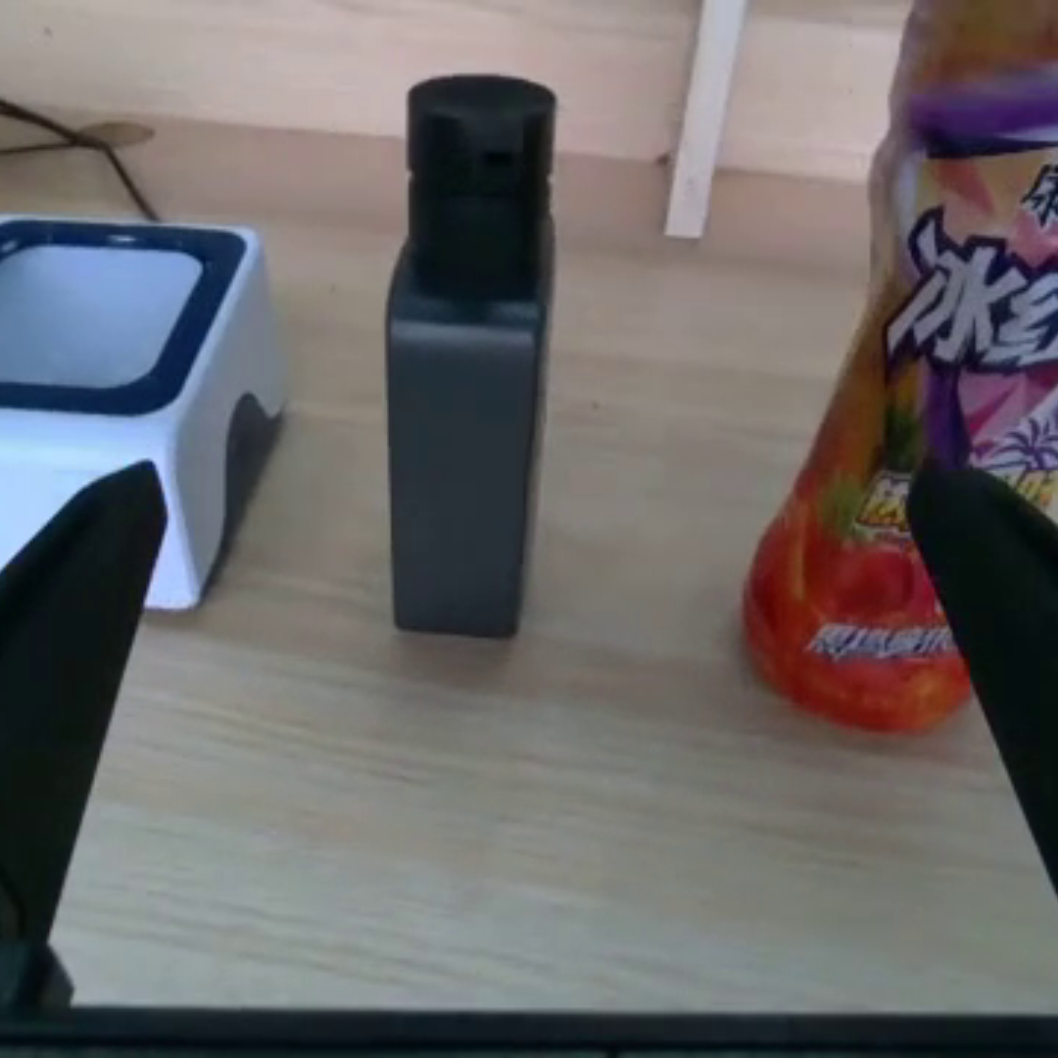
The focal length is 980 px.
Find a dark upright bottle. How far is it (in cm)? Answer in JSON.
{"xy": [474, 383], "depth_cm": 20.8}
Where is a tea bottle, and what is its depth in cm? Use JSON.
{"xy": [1006, 351], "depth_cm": 17.6}
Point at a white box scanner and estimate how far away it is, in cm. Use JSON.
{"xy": [66, 412], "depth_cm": 24.8}
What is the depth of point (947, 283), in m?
0.175
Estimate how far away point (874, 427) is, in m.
0.202
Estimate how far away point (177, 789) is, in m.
0.231
